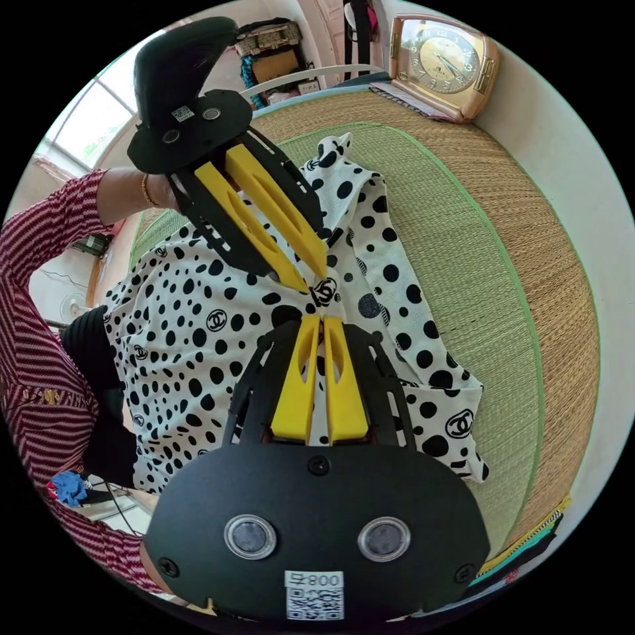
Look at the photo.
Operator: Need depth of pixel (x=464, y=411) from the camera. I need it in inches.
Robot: 6.0 inches.
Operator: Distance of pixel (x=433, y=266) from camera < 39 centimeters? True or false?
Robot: True.
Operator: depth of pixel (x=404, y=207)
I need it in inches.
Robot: 8.4 inches.
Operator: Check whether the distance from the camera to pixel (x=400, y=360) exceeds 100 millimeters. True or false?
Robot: True.
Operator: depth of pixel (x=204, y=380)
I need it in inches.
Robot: 9.5 inches.
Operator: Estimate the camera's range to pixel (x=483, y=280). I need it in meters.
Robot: 0.179 meters.
